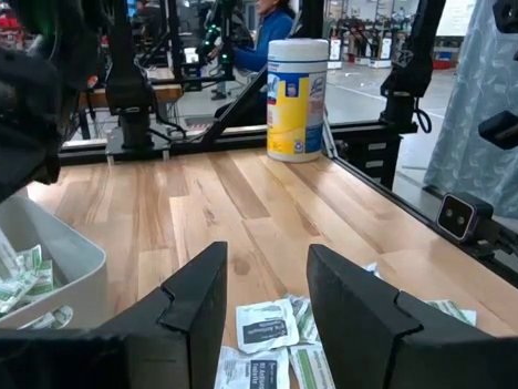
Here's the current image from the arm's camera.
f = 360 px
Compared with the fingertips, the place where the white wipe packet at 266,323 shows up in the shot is lower.
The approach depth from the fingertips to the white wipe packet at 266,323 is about 0.150 m.
